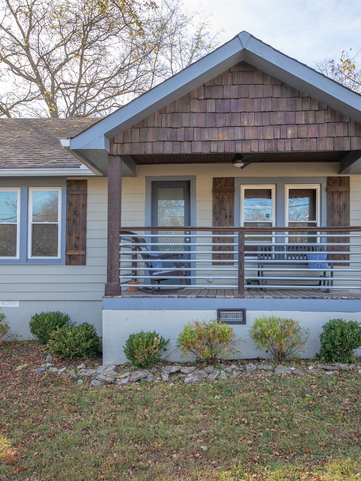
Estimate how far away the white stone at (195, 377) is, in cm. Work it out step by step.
Edges: (184, 382), (205, 371)
Physical size: about 29.2 cm
Size in the image = sqrt((205 - 184)^2 + (382 - 371)^2) = 24 px
Focal length: about 420 px
Depth = focal length * physical size / size in the image = 420 * 29.2 / 24 = 511.0 cm
